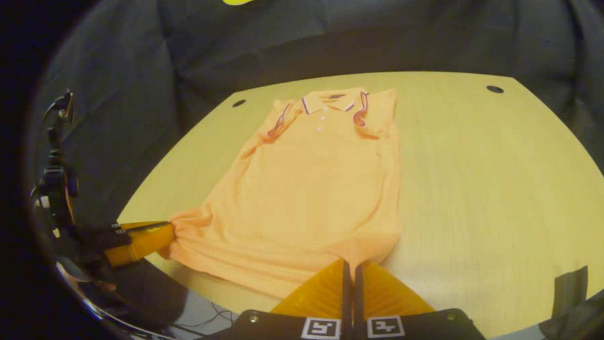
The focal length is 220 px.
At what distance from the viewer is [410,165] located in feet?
0.946

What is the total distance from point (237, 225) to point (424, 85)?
0.583m

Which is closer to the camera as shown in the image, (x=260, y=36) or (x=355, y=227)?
(x=355, y=227)

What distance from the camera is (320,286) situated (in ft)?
0.352

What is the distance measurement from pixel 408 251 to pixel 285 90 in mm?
678

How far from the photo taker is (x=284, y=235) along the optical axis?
266mm

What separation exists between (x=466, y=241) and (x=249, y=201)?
0.305 metres

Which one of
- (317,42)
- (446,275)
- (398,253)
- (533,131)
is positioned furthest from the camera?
(317,42)

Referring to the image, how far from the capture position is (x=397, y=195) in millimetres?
257

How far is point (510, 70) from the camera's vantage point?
39.0 centimetres

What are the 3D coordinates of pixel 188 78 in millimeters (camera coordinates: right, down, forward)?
(-624, -518, 920)

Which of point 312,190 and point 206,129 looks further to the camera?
point 206,129

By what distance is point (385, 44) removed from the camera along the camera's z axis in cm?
55.2

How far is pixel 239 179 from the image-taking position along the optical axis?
0.382 metres

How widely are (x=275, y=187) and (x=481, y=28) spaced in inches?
31.15

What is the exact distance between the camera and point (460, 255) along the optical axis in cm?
16.8

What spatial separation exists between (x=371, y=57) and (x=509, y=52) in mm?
503

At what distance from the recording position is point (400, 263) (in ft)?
0.628

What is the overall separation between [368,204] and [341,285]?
0.171 m

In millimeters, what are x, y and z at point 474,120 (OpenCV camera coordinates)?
(333, -115, 316)

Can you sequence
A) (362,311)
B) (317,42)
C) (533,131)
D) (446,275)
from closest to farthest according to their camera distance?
(362,311) < (446,275) < (533,131) < (317,42)

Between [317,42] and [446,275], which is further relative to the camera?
[317,42]

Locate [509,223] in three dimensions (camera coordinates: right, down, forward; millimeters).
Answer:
(242, 77, 162)
